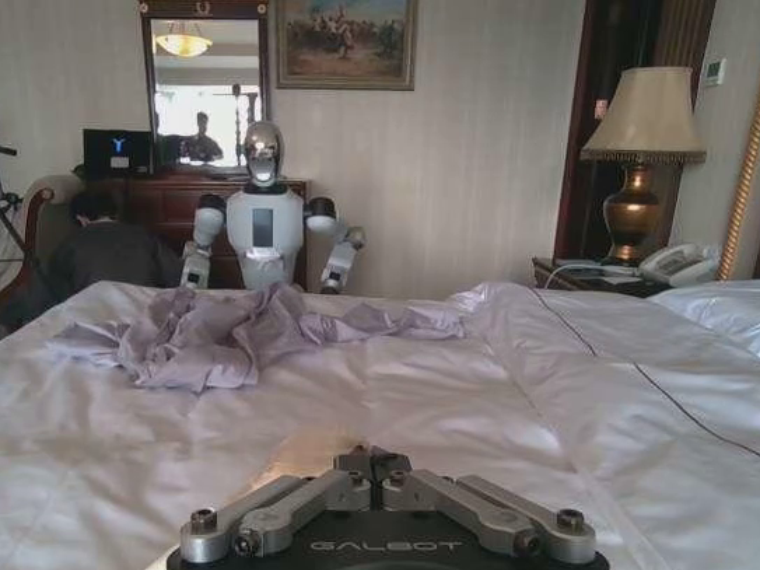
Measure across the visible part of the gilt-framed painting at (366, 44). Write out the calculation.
Physical size ≈ 78.1 cm
Edges: (279, 44), (414, 44)
Size in the image = 414 - 279 = 135 px
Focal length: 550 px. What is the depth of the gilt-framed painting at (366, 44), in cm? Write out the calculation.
Depth = focal length × physical size / size in the image = 550 × 78.1 / 135 = 318.2 cm
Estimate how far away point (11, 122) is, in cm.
323.6
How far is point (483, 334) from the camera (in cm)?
128.7
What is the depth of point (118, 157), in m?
2.877
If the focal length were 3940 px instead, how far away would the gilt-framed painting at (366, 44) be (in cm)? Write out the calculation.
Depth = focal length × physical size / size in the image = 3940 × 78.1 / 135 = 2279.4 cm
